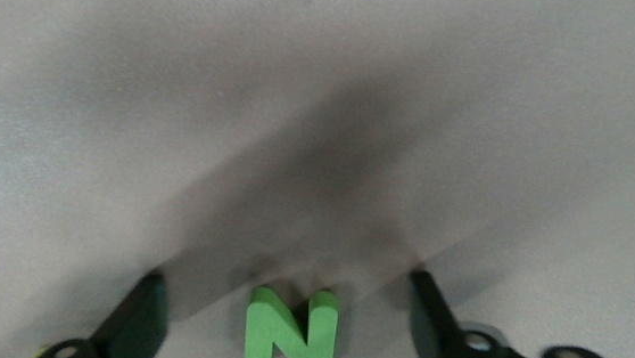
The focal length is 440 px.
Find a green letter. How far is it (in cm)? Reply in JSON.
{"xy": [271, 322], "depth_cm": 13.8}
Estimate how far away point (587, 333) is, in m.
0.15
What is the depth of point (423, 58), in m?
0.12
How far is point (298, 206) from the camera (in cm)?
13.7
